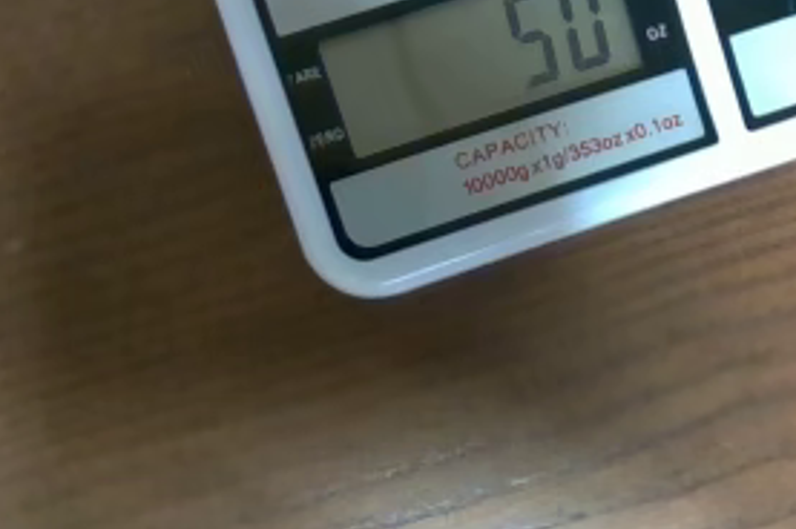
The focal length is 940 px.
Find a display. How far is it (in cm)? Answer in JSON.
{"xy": [533, 38], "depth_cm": 15.4}
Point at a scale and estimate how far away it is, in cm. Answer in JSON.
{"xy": [576, 4], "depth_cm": 15.5}
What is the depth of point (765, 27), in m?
0.160
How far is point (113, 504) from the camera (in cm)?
16.1
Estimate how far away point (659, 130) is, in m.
0.159
